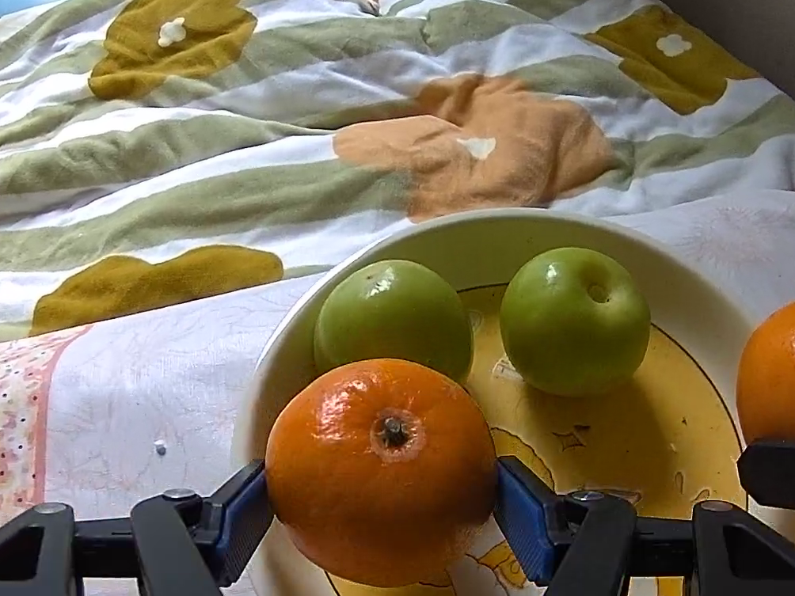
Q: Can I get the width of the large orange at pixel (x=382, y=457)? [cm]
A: Around 5.2 cm.
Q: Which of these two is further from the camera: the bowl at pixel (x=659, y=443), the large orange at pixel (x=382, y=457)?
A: The bowl.
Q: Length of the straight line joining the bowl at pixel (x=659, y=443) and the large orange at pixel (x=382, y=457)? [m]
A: Around 0.129 m.
